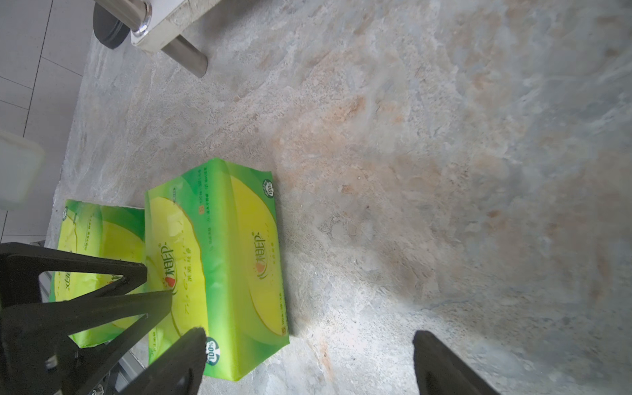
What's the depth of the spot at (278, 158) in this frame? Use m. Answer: Roughly 0.214 m.
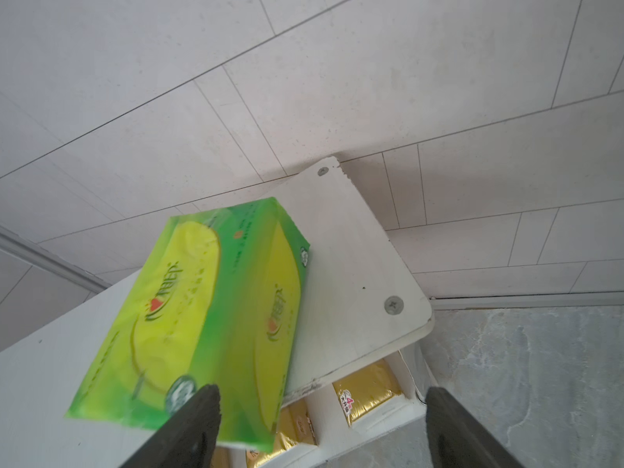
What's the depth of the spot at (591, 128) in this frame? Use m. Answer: Roughly 0.233 m.
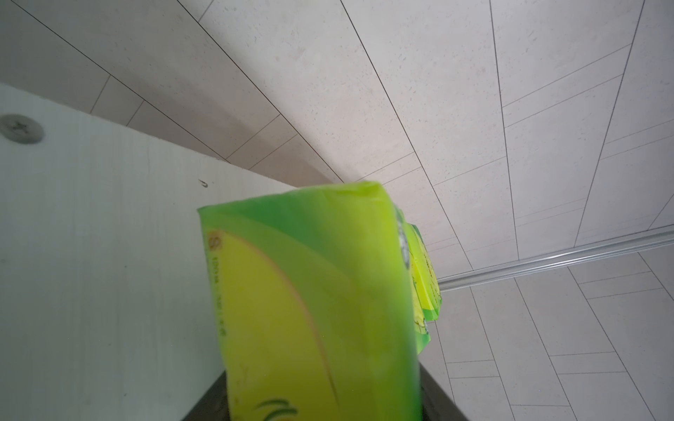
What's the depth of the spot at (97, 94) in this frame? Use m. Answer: Roughly 0.306 m.
